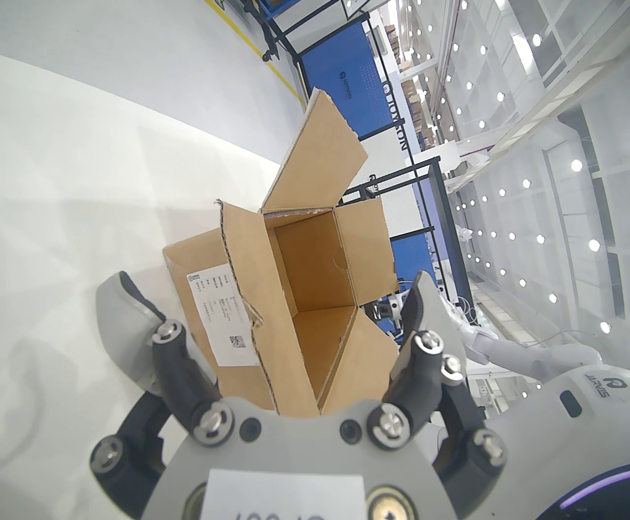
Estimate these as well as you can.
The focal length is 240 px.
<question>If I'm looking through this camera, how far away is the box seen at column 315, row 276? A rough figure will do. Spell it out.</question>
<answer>fifty-six centimetres</answer>
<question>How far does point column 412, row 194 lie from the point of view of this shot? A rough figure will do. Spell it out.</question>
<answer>two hundred ninety centimetres</answer>
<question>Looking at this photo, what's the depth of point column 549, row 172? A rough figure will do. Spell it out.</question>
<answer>three hundred seventy-eight centimetres</answer>
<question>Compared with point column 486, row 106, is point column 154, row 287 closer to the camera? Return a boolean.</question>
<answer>true</answer>
